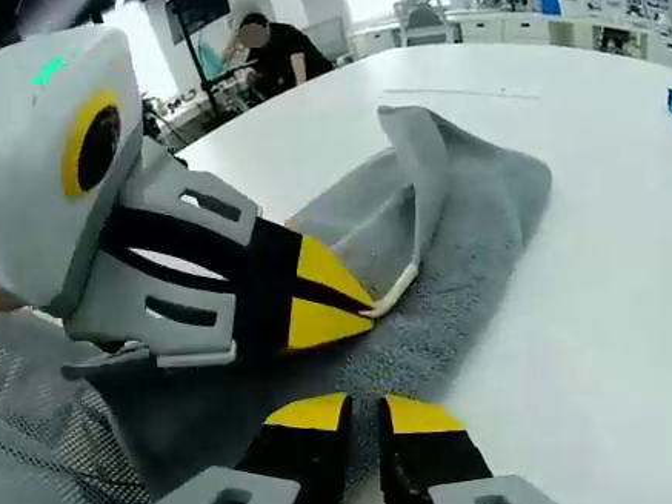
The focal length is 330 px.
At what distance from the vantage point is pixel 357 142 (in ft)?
1.309

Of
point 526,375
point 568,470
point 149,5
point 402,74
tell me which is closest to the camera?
point 568,470

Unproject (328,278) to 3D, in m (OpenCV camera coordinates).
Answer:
(-0.003, 0.012, 0.144)

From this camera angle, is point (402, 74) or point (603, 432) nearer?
point (603, 432)

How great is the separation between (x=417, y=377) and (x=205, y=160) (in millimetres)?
580

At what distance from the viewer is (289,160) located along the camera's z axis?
42.1 centimetres

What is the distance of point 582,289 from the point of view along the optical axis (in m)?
0.147

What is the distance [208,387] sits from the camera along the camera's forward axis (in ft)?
0.519

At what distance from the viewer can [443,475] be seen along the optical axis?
0.059m

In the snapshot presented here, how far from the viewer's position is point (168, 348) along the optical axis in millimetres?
102

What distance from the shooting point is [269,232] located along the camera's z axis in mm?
139

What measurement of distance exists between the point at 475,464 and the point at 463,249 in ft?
0.406

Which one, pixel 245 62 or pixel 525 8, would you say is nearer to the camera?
pixel 245 62

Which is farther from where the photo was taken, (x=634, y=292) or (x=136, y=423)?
(x=136, y=423)

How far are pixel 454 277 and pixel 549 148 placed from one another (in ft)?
0.727

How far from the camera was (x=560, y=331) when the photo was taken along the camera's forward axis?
136 mm

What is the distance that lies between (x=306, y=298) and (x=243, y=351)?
3.6 cm

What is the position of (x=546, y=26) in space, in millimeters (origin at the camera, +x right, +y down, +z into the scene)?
(1506, -1633, 1552)

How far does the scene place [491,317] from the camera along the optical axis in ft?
0.519

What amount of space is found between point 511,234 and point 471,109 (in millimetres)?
305

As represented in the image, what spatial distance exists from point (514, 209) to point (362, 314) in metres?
0.117

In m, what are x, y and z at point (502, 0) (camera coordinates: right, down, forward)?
(2.500, -3.875, 3.378)

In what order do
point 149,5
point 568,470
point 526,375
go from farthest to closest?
point 149,5
point 526,375
point 568,470
